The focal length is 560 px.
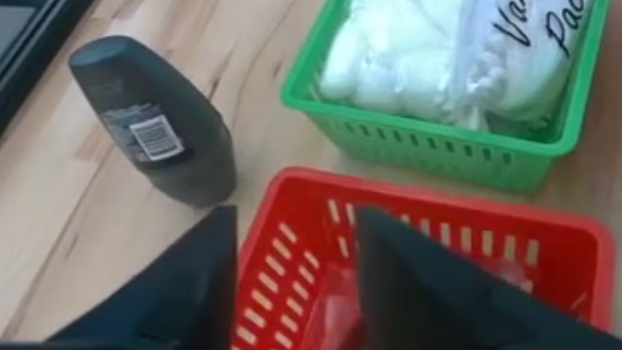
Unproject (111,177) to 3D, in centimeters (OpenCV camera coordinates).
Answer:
(-11.6, 0.2, 31.7)

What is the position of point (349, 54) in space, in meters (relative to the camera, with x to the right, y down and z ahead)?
(0.016, -0.052, 0.243)

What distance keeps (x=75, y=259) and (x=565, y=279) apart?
0.231 metres

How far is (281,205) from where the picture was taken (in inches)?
8.51

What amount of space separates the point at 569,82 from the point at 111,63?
17.2 centimetres

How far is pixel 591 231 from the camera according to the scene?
17.6 cm

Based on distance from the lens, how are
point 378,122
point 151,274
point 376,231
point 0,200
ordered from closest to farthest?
point 151,274 → point 376,231 → point 378,122 → point 0,200

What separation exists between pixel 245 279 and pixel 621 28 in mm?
218

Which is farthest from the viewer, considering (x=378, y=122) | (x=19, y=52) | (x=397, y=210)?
(x=19, y=52)

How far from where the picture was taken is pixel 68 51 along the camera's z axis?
39.2 centimetres

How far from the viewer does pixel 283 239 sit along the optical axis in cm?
22.1

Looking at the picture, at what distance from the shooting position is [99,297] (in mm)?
278

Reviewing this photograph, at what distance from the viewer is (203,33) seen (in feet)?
1.183

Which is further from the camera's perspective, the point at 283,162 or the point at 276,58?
the point at 276,58

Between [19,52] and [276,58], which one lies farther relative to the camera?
[19,52]

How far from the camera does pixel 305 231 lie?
229mm

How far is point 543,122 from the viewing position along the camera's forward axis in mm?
222

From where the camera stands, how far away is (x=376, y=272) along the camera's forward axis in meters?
0.094

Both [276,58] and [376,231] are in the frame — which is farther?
[276,58]

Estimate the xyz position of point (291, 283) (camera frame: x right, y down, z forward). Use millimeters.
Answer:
(-8, 43, 229)

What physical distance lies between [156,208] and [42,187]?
86 mm

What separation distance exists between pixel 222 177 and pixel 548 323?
0.215 m
